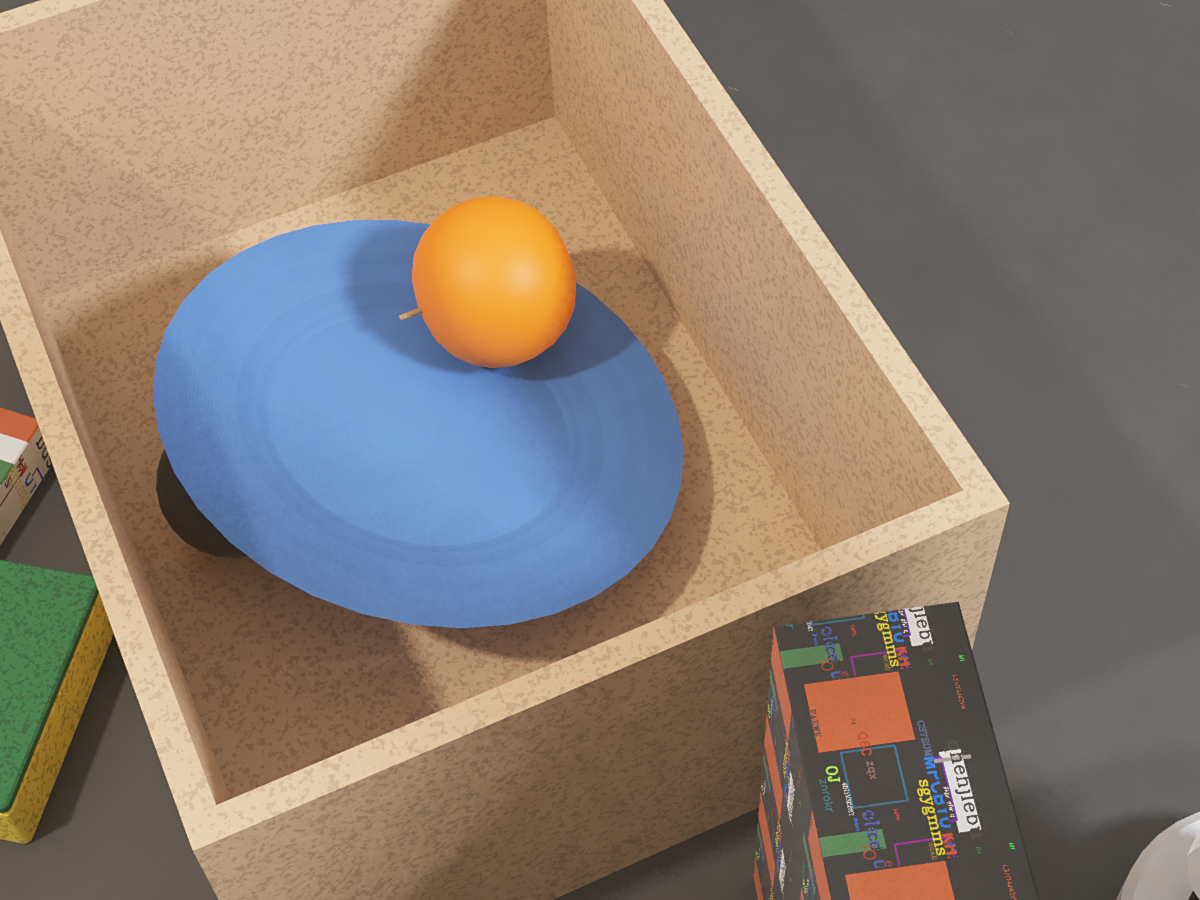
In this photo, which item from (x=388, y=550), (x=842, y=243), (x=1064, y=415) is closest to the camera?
(x=388, y=550)

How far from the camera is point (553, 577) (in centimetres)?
81.9

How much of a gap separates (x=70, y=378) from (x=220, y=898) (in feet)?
1.176

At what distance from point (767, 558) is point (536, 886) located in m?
0.187

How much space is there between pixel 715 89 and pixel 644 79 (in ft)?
0.209

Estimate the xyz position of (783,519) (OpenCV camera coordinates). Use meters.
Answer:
(0.082, 0.031, 0.885)

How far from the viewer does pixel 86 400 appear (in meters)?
0.935

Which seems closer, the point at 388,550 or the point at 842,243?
the point at 388,550

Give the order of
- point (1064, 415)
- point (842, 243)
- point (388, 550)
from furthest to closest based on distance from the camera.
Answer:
point (842, 243), point (1064, 415), point (388, 550)

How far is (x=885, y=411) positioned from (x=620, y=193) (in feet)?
0.892

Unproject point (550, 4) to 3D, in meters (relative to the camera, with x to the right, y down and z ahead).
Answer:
(-0.024, -0.216, 0.956)

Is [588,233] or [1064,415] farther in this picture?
[588,233]

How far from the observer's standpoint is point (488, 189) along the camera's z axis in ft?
3.282

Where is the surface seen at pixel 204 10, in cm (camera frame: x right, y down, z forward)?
(-17.5, -19.5, 87.5)

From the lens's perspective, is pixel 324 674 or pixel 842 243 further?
pixel 842 243

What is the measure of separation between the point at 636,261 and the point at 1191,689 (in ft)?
1.089

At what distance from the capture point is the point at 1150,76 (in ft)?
3.388

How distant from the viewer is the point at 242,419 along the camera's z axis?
2.747ft

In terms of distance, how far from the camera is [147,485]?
90.7cm

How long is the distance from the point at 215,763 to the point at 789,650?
0.967ft

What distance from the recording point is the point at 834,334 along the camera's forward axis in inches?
29.78

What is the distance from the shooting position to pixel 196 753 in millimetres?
646

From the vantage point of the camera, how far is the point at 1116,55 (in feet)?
3.419
